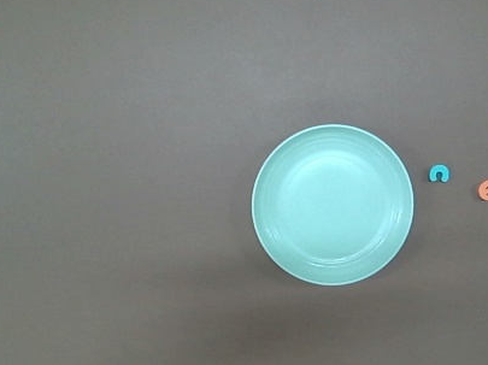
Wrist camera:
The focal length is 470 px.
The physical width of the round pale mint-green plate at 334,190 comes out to 0.20 m.
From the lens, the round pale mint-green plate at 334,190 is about 0.59 m away.
